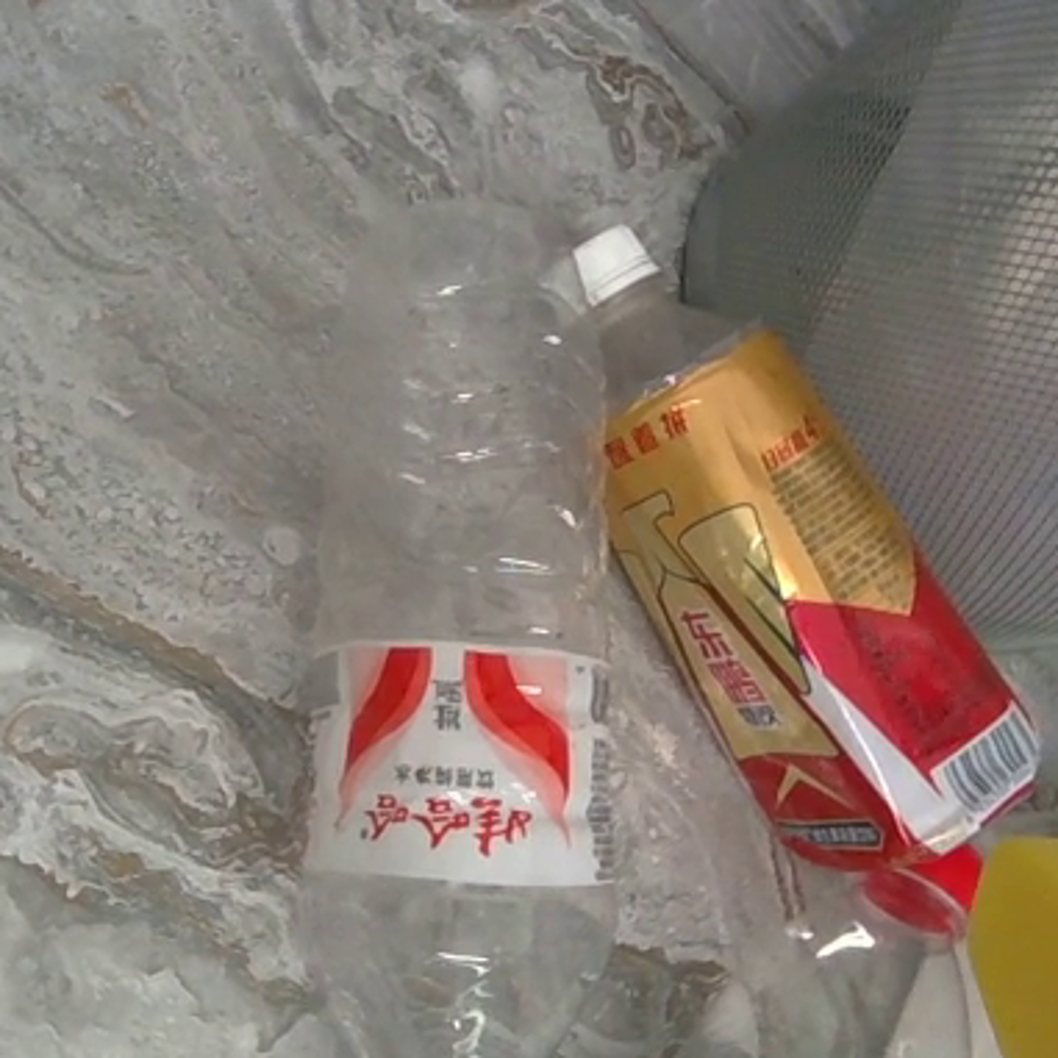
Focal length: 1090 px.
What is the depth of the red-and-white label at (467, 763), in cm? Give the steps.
Real span: about 6.1 cm
Edges: (314, 756), (605, 771)
Span in the image = sqrt((605 - 314)^2 + (771 - 756)^2) = 291 px
Depth = focal length * real span / span in the image = 1090 * 6.1 / 291 = 22.8 cm
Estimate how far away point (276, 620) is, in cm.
27.1
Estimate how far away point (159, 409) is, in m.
0.273
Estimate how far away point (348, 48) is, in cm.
33.3
